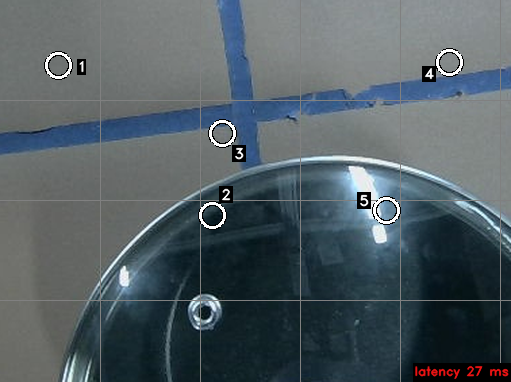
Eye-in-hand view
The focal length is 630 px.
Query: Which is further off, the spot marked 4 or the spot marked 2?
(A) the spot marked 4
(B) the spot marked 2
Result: A
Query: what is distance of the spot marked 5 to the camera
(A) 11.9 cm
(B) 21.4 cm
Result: B
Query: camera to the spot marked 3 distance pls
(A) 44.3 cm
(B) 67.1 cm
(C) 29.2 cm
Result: C
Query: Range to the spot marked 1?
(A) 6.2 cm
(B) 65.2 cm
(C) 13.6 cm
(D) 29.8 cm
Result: D
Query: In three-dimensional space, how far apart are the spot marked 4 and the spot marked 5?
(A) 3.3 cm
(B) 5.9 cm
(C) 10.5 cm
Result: C
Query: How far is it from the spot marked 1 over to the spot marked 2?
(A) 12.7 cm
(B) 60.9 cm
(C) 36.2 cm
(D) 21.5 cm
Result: A
